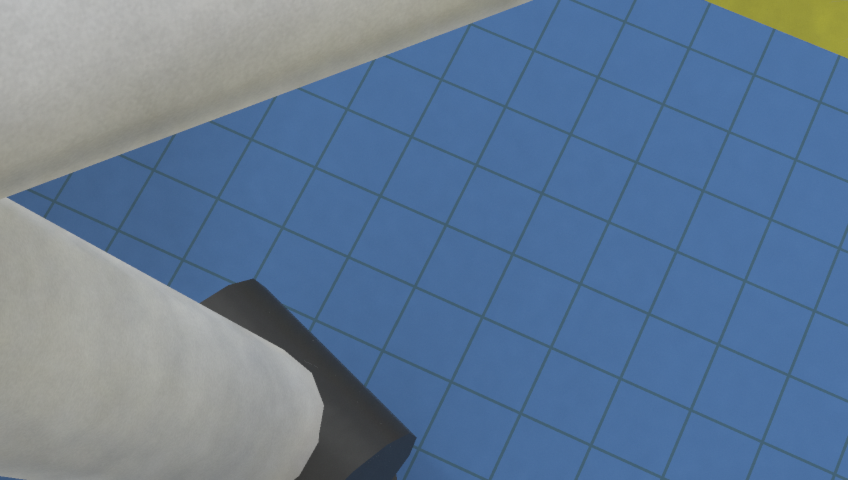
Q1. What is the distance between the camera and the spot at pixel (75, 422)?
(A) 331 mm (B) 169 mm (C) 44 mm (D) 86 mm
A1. A

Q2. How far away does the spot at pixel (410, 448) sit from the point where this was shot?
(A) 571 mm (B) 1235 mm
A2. A

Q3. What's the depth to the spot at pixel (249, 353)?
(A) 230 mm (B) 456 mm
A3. B

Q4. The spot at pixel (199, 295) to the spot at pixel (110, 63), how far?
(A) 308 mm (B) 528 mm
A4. B

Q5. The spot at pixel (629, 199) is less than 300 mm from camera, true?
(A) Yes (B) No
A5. B

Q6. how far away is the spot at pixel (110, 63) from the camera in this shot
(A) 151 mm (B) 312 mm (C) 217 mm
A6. C

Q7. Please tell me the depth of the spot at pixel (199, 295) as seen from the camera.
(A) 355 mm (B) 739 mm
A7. B

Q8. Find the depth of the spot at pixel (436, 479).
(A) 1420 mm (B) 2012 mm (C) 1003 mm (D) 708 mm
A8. D

